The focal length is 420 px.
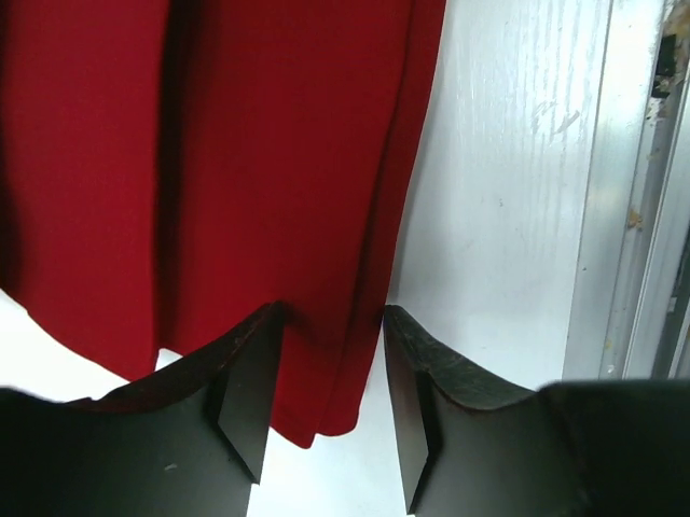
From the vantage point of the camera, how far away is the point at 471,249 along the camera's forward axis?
137mm

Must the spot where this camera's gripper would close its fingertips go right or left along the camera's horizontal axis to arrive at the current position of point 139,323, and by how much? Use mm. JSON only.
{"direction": "left", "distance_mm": 80}

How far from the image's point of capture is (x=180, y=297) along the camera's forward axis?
0.169 metres

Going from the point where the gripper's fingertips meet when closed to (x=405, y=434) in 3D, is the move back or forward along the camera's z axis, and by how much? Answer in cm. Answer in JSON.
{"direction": "back", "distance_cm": 4.5}

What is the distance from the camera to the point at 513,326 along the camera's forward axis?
0.148 m

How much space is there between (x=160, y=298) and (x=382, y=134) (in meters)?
0.111

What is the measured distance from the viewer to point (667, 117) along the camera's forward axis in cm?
10.8

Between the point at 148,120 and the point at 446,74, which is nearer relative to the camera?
the point at 446,74

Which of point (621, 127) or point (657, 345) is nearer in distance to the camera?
point (621, 127)

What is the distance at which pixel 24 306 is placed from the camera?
187 mm

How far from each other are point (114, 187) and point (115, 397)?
0.339ft

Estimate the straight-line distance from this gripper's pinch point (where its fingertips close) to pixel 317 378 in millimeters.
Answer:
33

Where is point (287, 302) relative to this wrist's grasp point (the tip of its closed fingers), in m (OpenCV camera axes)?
(-0.016, -0.003, 0.005)

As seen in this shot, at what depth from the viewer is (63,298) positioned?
7.04 inches

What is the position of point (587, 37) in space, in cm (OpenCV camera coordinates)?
(5.9, -5.6, 10.3)

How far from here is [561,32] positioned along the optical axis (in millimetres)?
103

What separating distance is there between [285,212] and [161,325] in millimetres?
82

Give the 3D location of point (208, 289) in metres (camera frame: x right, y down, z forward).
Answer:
(-0.054, 0.010, 0.163)

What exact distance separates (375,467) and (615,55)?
0.188 m

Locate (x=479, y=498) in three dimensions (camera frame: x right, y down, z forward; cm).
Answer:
(1.8, 3.2, 5.6)

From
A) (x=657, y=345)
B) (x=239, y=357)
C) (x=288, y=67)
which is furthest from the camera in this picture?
(x=657, y=345)

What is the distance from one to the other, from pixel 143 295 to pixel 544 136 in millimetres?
152

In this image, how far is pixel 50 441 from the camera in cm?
4.2

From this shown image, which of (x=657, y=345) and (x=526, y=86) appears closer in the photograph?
(x=526, y=86)

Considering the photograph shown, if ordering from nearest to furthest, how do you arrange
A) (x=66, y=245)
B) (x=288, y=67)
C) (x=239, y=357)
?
(x=239, y=357) < (x=288, y=67) < (x=66, y=245)

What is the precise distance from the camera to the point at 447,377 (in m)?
0.081

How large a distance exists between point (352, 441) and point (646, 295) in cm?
13.4
